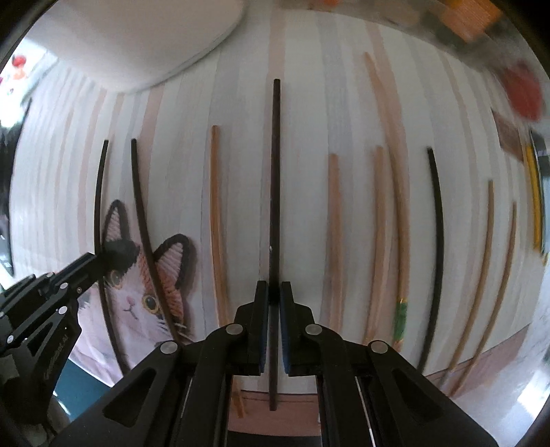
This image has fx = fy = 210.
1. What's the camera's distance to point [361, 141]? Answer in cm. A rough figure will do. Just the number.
12
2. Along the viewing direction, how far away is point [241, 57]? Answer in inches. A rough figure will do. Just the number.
5
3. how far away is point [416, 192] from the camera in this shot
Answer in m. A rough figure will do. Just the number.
0.12
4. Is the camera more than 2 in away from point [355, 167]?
Yes
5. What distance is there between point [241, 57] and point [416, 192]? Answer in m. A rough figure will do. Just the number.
0.16
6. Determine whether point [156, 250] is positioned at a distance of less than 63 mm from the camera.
No
